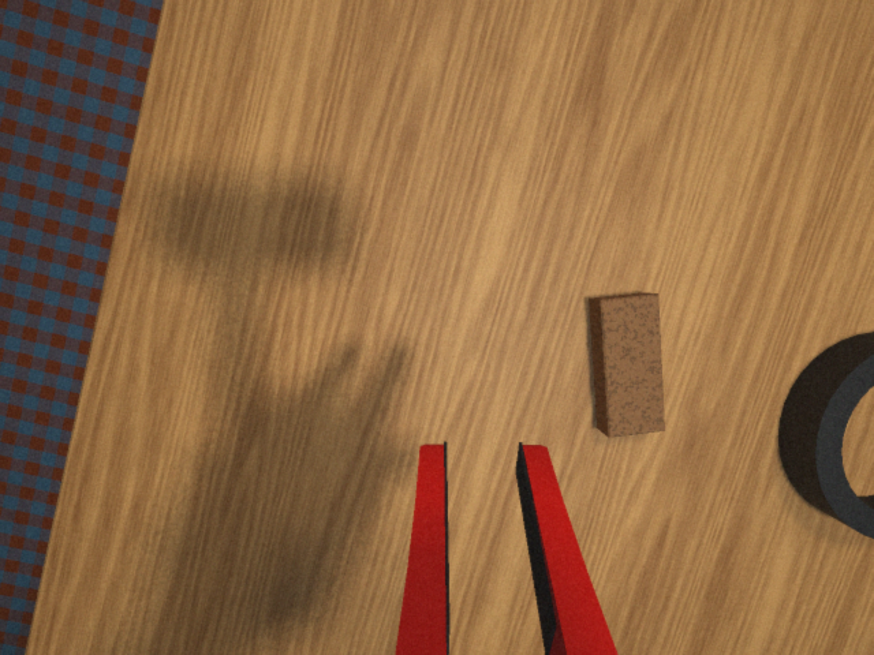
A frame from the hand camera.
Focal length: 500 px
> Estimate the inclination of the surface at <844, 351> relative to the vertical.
Approx. 0°.
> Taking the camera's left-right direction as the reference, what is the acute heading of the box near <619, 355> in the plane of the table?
Approx. 84°.
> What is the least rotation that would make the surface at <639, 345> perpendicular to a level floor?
Approx. 90°.
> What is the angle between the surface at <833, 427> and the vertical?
Approx. 90°.
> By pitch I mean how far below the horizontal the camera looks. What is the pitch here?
Approx. 82°.
